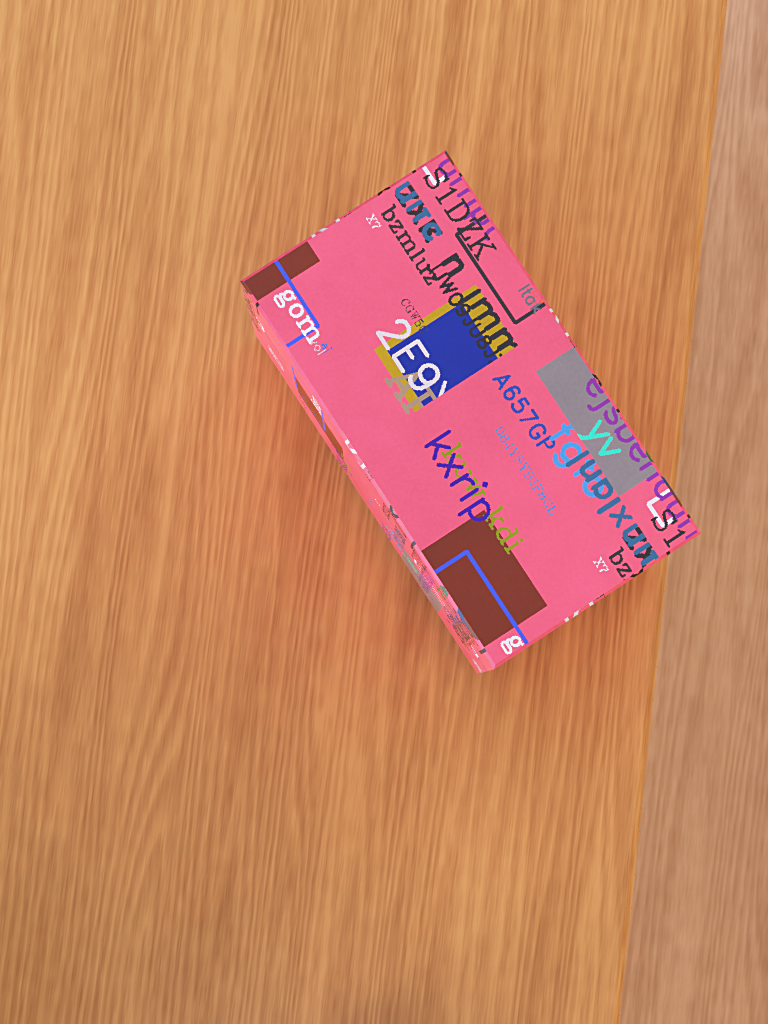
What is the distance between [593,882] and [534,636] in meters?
0.106

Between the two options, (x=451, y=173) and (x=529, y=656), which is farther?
(x=529, y=656)

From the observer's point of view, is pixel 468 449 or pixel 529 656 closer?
pixel 468 449

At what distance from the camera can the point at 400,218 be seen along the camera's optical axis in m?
0.513

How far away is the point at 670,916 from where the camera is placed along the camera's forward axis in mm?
1453

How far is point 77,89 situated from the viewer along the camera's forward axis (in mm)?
595

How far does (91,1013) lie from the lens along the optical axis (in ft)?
1.871

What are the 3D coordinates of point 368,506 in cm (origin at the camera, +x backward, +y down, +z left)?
(-58.0, -0.2, 0.4)

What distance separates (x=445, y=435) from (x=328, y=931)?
0.155 metres

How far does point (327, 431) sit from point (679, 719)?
3.153 ft

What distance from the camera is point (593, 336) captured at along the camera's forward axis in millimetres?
590

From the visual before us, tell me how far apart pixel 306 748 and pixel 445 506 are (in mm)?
106

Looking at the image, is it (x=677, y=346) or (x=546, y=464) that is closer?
(x=546, y=464)

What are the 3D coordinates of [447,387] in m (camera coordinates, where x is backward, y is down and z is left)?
(-0.509, -0.031, -0.016)

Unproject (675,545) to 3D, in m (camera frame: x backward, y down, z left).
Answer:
(-0.505, 0.008, -0.072)

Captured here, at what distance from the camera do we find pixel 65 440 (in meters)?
0.585

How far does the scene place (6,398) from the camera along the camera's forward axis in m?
0.586

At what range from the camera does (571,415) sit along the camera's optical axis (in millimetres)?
508

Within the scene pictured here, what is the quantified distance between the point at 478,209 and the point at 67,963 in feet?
0.786

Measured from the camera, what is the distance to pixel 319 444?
0.586 metres

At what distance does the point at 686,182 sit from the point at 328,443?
131 millimetres
